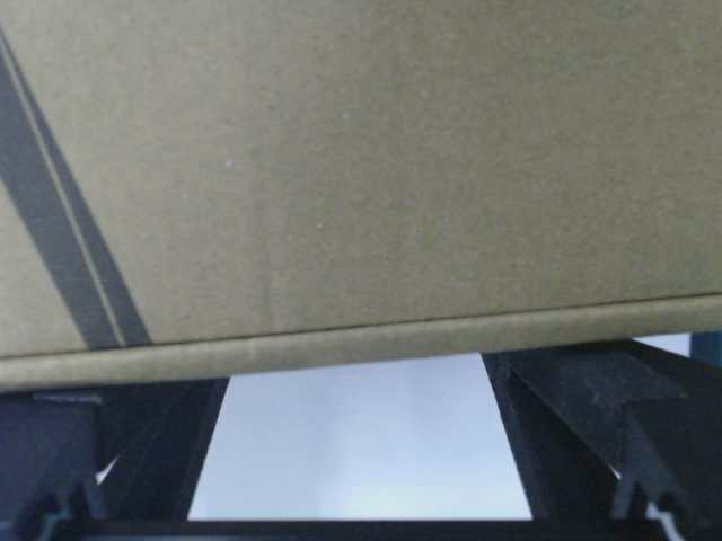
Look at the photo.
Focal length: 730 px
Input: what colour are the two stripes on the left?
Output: dark grey or black
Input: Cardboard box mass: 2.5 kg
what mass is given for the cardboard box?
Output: The cardboard box's mass is given as 2.5 kg.
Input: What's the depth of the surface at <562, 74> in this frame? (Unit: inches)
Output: Somewhere near 3.2 inches.
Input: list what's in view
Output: striped cardboard, black gripper parts, pale surface
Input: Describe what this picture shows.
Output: A close-up of a brown cardboard surface with dark stripes fills the upper part of the frame, with black gripper parts below it and a pale surface between them.
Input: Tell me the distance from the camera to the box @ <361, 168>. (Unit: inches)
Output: The depth is 3.4 inches.
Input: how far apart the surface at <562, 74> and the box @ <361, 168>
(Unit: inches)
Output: The distance is about 1.0 inches.
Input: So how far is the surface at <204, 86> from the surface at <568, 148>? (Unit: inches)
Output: ~1.7 inches
